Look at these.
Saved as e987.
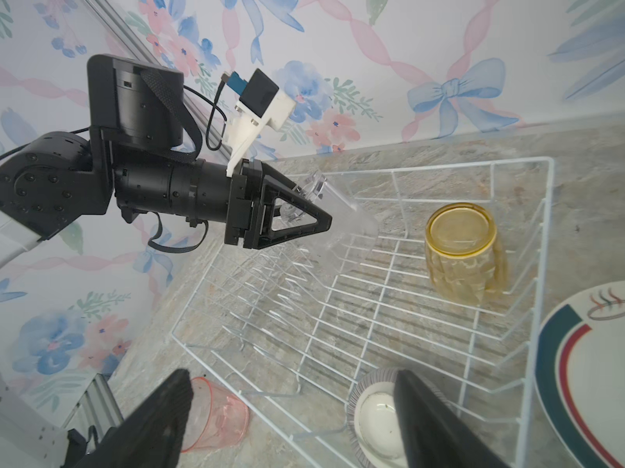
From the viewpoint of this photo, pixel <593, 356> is 10in away.
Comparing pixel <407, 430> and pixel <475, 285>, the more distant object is pixel <475, 285>.
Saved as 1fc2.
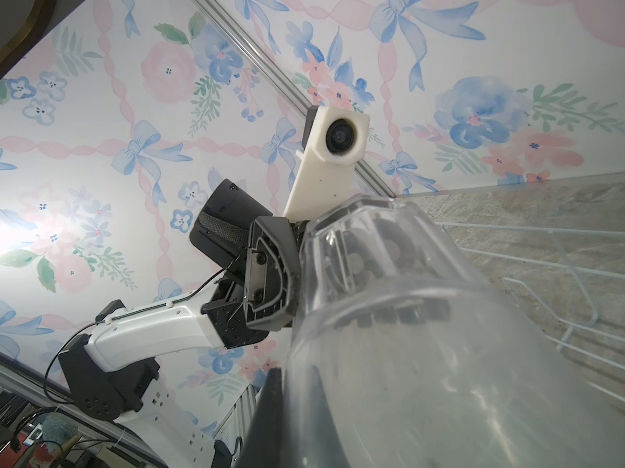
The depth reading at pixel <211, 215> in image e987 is 10in.
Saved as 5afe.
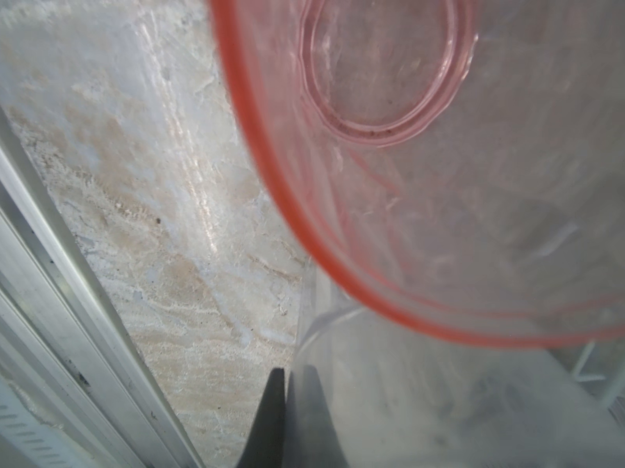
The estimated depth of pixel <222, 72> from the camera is 4in.
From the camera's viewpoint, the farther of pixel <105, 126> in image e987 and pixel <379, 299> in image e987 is pixel <379, 299> in image e987.
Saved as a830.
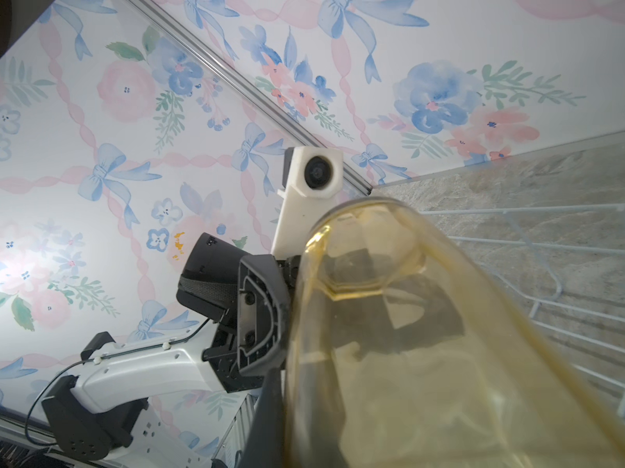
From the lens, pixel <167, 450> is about 16in away.
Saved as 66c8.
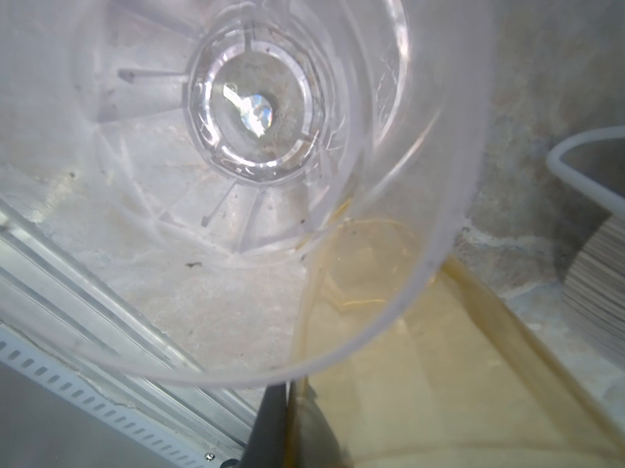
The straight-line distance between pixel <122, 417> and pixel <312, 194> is 10in.
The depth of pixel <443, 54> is 4in.
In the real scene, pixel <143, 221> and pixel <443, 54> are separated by 6in, point to point.
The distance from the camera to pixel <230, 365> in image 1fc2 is 31in.
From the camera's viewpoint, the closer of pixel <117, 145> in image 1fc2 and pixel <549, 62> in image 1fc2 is pixel <549, 62> in image 1fc2.
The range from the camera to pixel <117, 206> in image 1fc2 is 25in.
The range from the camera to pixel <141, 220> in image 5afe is 5in.
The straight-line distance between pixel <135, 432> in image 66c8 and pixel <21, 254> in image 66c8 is 7in.
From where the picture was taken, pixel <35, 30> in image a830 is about 23in away.
